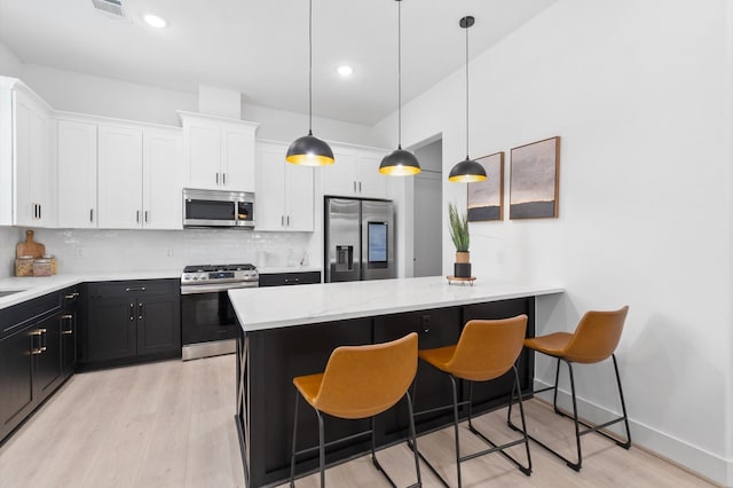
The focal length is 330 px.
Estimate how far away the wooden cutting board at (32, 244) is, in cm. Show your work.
Edges: (15, 247), (45, 247)
Actual size ≈ 31.0 cm
Size in the image = 45 - 15 = 30 px
Distance = focal length · actual size / size in the image = 330 · 31.0 / 30 = 341.0 cm
